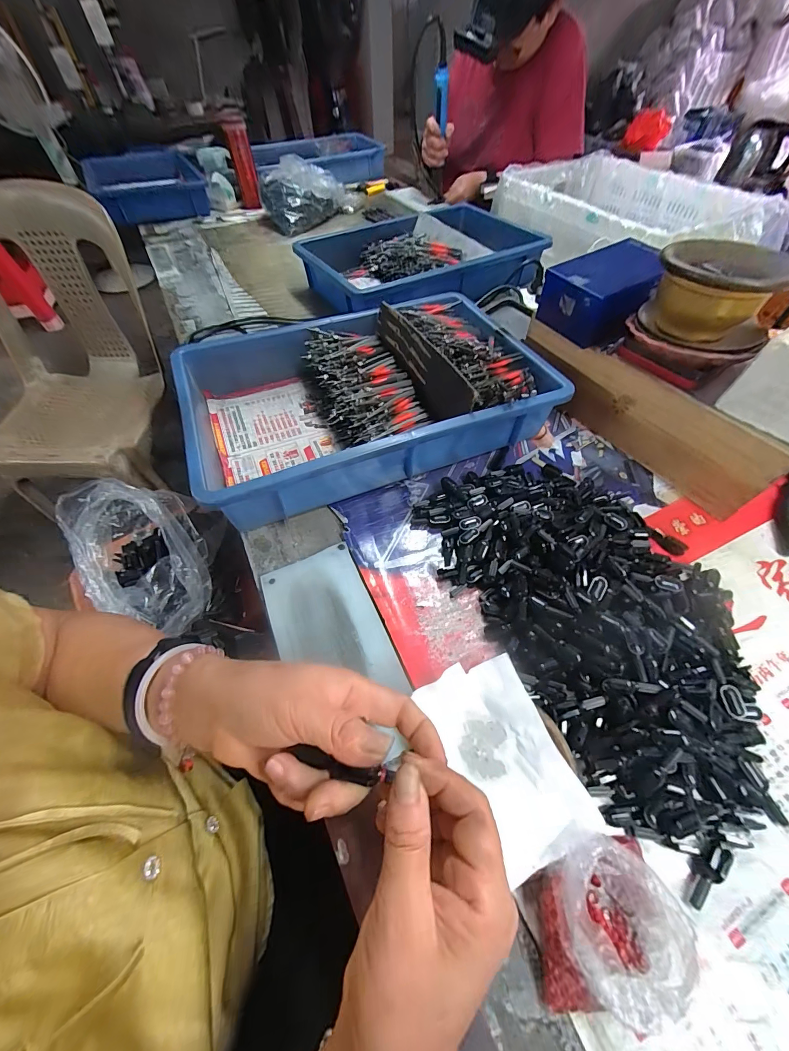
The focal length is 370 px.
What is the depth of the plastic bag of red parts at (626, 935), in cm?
21.5
